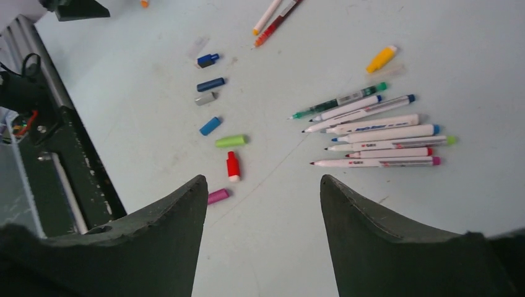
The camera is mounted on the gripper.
Question: you're the gripper. is the magenta pen cap at [219, 195] less than 45 cm from your fingertips? (Y/N)
Answer: Y.

Question: How far to go forward till I'm level with the white pen at [402, 101]? (Unit: cm) Leave out the unit.
Answer: 15.0

Question: Give the distance from the end effector fingertips to the blue cap at [213, 123]. (Unit: cm) Leave out the unit.
Answer: 24.0

